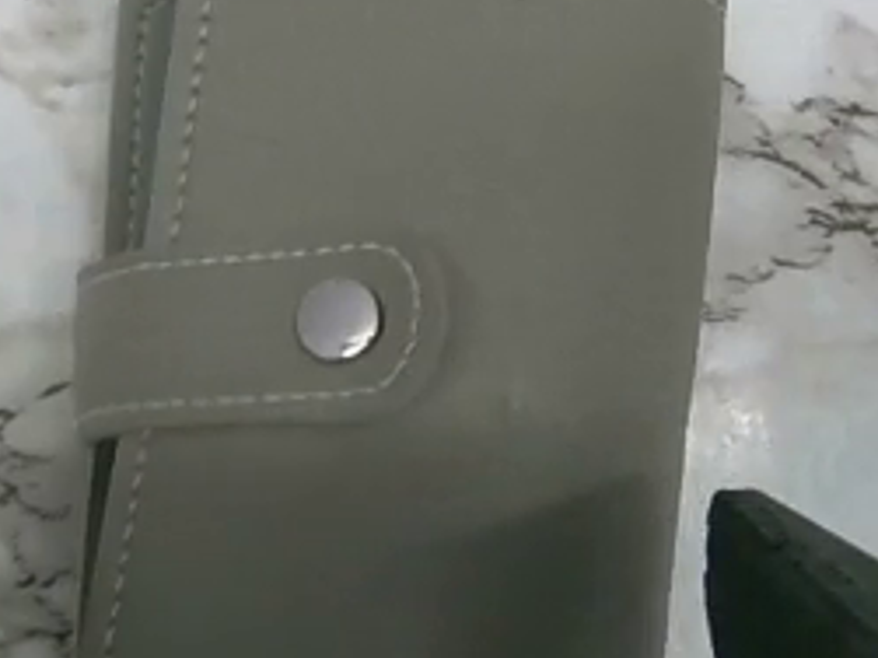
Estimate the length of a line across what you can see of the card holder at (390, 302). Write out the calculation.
Actual size ≈ 7.3 cm
Opposite edges: (76, 319), (689, 382)
Size in the image = √((689 - 76)² + (382 - 319)²) = 616 px
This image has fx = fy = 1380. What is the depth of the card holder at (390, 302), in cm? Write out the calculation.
Depth = focal length · actual size / size in the image = 1380 · 7.3 / 616 = 16.4 cm
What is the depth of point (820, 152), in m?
0.19
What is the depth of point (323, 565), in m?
0.15
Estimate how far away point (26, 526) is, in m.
0.18
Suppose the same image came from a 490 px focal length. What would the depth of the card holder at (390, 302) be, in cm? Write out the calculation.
Depth = focal length · actual size / size in the image = 490 · 7.3 / 616 = 5.8 cm
